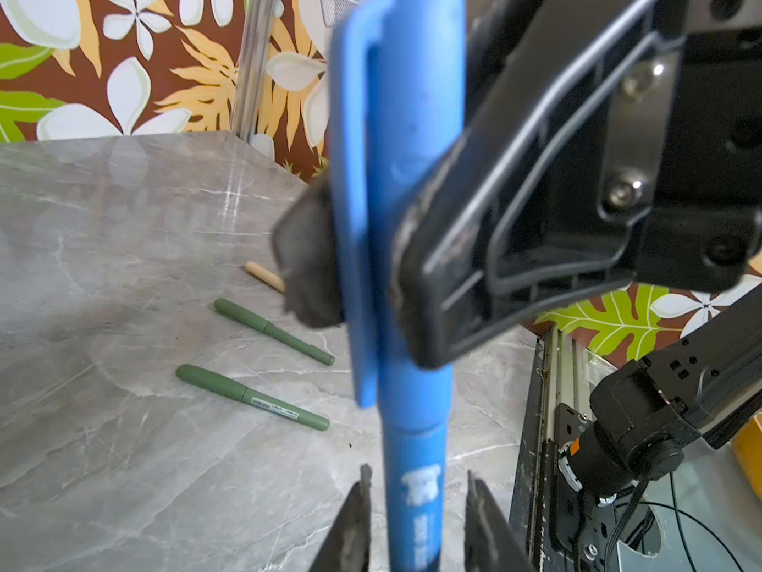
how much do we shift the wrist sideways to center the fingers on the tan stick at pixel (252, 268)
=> Left by 19.8cm
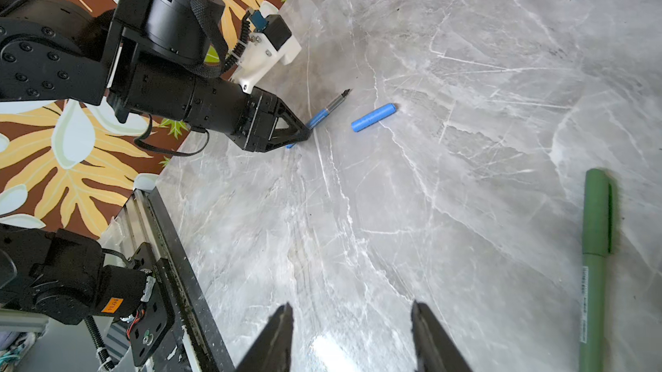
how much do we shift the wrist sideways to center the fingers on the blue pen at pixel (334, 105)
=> Left by 1.6cm
